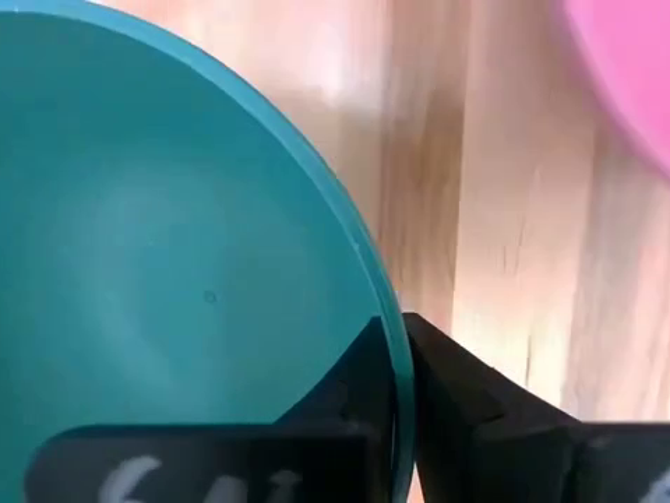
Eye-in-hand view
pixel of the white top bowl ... not in view
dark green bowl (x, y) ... <110, 266>
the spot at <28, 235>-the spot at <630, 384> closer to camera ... spot at <28, 235>
